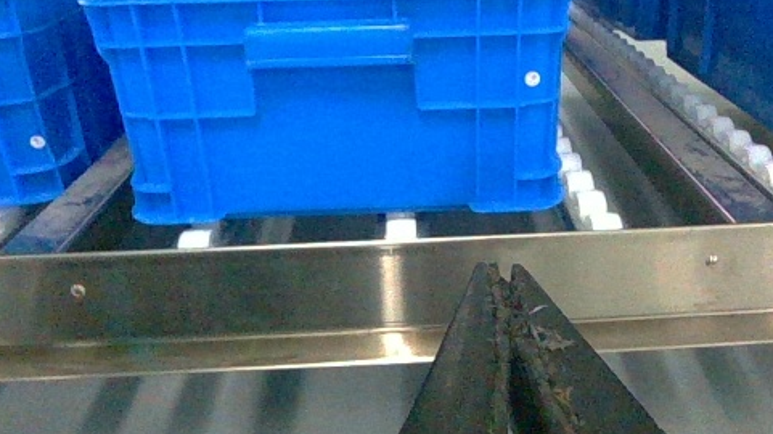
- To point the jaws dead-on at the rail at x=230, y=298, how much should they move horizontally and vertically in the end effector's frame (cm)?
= left: 14.7, down: 23.2
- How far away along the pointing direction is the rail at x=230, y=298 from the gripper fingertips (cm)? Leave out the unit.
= 23.5
